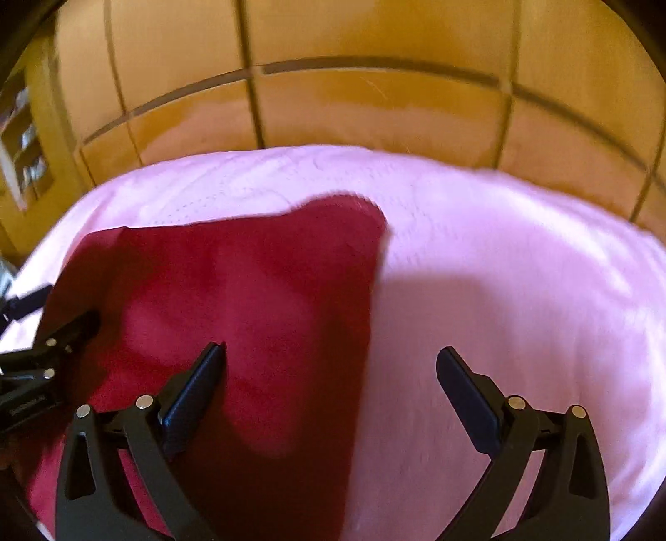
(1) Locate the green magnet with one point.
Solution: I can't answer that: there isn't a green magnet in the photo.
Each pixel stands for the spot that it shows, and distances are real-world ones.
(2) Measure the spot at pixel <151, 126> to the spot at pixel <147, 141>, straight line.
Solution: Around 5.0 cm, point to point.
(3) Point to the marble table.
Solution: I'd need a view that shows the marble table, and this one doesn't.
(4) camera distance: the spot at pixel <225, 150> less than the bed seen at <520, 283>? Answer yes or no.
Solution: No.
